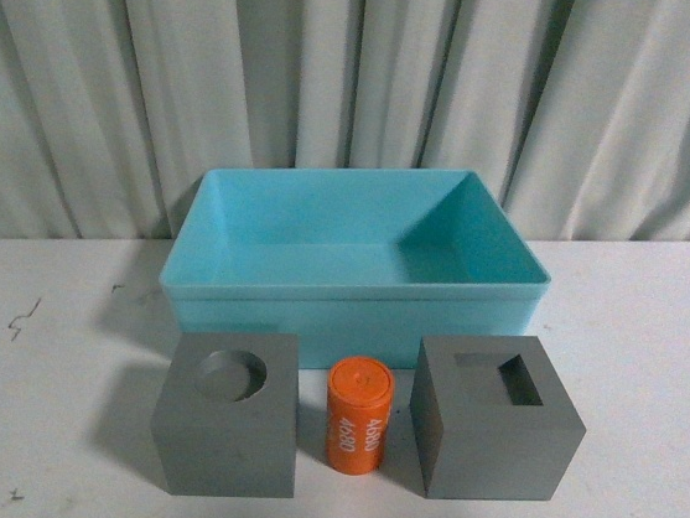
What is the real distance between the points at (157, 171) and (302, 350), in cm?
32.1
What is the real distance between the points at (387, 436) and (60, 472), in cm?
27.3
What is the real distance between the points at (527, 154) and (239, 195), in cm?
34.3
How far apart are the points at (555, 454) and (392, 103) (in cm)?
37.7
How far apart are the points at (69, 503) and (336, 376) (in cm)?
21.1
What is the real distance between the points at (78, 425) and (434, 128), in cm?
48.2
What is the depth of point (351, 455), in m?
0.36
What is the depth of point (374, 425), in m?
0.33
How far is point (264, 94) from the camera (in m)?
0.53
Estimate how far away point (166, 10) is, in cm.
45.6
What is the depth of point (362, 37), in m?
0.51
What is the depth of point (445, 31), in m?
0.49
